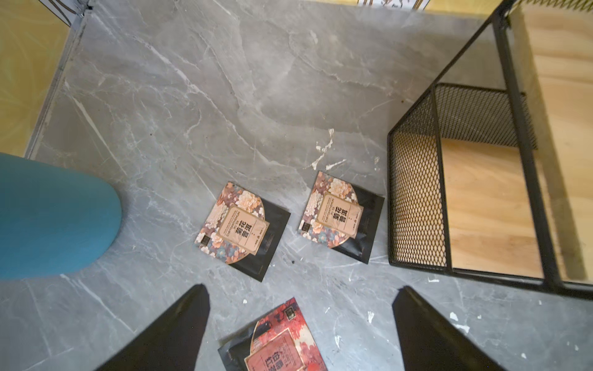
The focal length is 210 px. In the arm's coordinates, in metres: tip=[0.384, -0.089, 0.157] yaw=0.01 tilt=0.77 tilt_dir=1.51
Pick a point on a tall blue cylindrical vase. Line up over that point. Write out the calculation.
Tall blue cylindrical vase: at (60, 207)
Going straight down, the gripper lands at: (289, 268)
Offset right in the image ≈ -0.196 m
Offset up in the image ≈ 0.052 m
Image right, in the arm's axes = (cos(yaw), sin(yaw)) = (cos(0.01), sin(0.01)) = (1.000, 0.010)
Image up, in the arm's axes = (-sin(yaw), cos(yaw)) = (-0.010, 1.000)
Move = offset right × image right + offset up × image up = -0.196 × (1.000, 0.010) + 0.052 × (-0.010, 1.000) = (-0.197, 0.050) m
New position = tip + move = (0.384, -0.089) + (-0.197, 0.050) = (0.187, -0.039) m
Length of the move = √((-0.197)² + 0.050²) = 0.203 m
Lined up before the move (within 0.02 m)? 0.203 ≥ 0.02, so no
